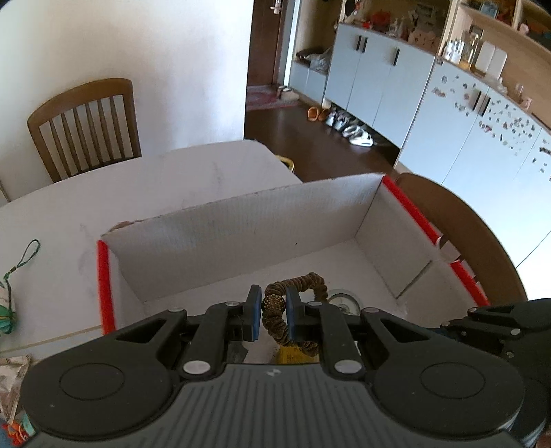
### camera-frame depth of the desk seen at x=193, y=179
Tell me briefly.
It's 0.387 metres away.

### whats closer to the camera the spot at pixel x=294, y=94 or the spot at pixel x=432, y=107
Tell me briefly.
The spot at pixel x=432, y=107, by the look of it.

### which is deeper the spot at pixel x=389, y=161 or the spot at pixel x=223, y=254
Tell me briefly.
the spot at pixel x=389, y=161

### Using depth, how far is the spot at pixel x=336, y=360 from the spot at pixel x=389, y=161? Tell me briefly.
Around 2.225 metres, point to point.

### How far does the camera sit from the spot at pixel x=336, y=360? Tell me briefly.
The camera is 0.062 metres from the spot at pixel x=336, y=360.

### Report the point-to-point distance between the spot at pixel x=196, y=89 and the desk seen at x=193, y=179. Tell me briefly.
I'd say 0.839 metres.

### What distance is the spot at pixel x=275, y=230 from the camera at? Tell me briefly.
The depth is 0.257 metres.

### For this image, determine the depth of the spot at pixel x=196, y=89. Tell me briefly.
About 0.990 metres.

